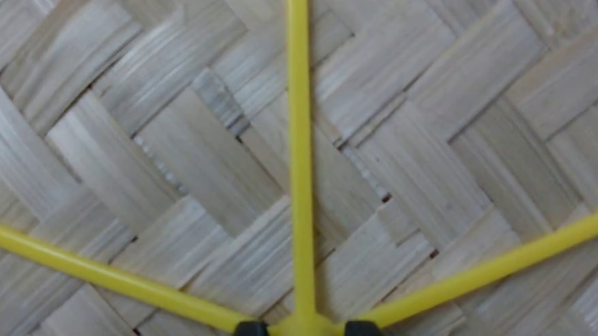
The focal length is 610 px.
What's the z-distance of pixel (527, 59) from the camera (cm)?
around 12.3 centimeters
Work out how far pixel (473, 284) is from the camera's viewpoint. (in cm)
around 12.2 centimeters
Depth to pixel (271, 55), please. (in cm)
around 12.2 centimeters
Estimate depth: pixel (484, 100). (in cm)
around 12.2 centimeters
Pixel (477, 171) is how far from the camera (cm)?
around 12.3 centimeters
